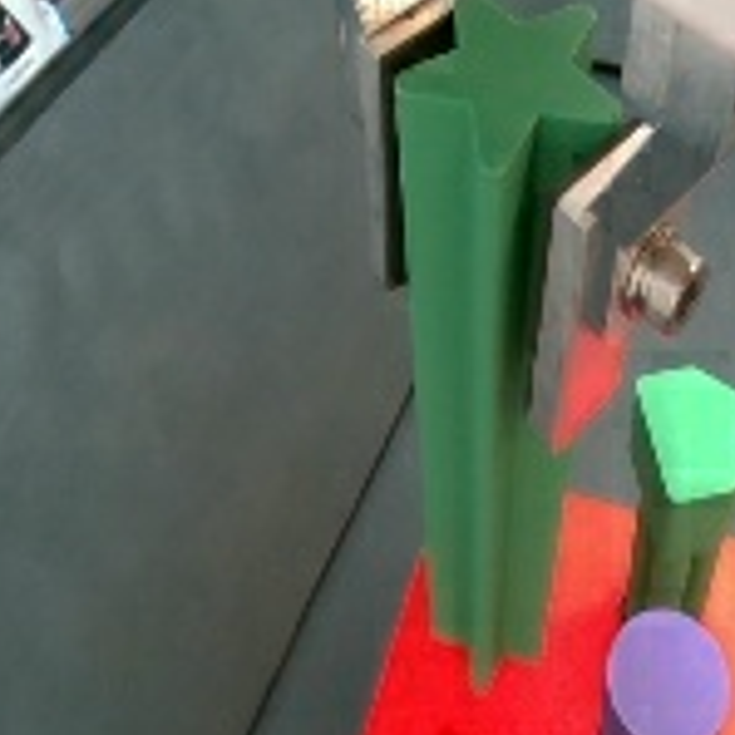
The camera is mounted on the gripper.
What's the distance from my viewpoint to the spot at pixel (367, 71)? Answer in a sentence.
The depth is 13.3 cm.
distance camera the spot at pixel (515, 638)
Tell me briefly.
Depth: 21.0 cm.
Depth of the spot at pixel (66, 480) from the viewer? Answer in a sentence.
It's roughly 34.3 cm from the lens.
I'd like the distance from the camera to the spot at pixel (599, 619). Tell me briefly.
Estimated at 31.6 cm.
Given the spot at pixel (673, 678) and the spot at pixel (362, 564), return the one farther from the camera. Answer in a sentence.
It would be the spot at pixel (362, 564).
